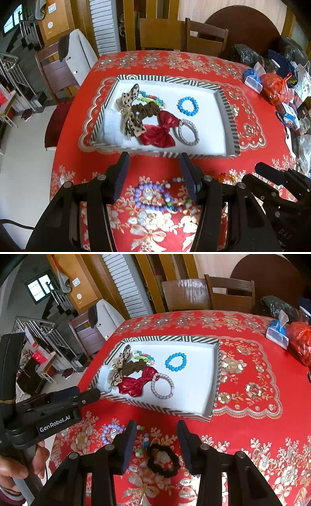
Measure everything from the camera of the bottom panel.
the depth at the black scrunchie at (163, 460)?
0.195 metres.

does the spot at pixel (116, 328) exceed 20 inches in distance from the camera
Yes.

